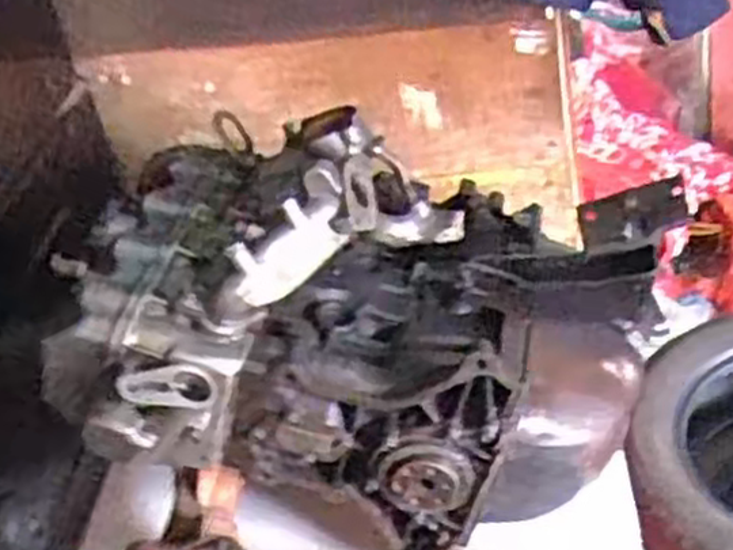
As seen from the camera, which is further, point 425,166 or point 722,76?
point 722,76

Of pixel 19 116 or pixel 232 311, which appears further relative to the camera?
pixel 19 116

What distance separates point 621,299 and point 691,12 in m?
0.380

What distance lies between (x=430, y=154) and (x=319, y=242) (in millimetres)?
370

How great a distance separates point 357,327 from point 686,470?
2.063ft

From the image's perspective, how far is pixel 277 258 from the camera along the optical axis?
33.87 inches

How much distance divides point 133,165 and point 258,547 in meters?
0.462

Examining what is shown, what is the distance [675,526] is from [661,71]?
1672 mm

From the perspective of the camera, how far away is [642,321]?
36.49 inches

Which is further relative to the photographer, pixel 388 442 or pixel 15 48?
pixel 15 48

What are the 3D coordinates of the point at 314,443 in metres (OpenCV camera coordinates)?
(-0.043, 0.146, 0.889)

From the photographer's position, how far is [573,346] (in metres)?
0.936

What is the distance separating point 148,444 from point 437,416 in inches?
9.04

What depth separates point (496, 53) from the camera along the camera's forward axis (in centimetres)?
113.3

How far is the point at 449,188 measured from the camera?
48.32 inches

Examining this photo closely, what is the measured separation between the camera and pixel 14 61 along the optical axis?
111.9 cm

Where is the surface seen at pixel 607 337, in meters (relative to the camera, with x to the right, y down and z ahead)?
(0.228, 0.058, 0.933)

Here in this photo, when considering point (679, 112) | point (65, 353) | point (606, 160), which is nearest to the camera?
point (65, 353)

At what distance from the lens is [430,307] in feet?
3.071

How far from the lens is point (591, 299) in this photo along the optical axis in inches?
35.02

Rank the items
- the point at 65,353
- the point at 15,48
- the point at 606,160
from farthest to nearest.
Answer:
the point at 606,160 → the point at 15,48 → the point at 65,353

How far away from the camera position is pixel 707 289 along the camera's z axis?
2100 mm

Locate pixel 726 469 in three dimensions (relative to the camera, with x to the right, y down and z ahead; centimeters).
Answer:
(51.7, 27.9, 137.0)
